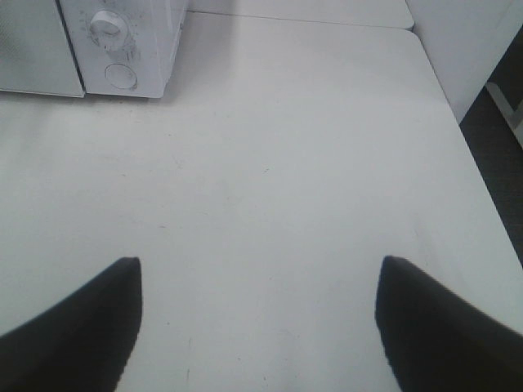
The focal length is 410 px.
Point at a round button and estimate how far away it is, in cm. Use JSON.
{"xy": [120, 75], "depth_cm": 48.5}
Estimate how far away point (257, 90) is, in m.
0.567
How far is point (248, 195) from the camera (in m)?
0.446
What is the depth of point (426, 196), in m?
0.468
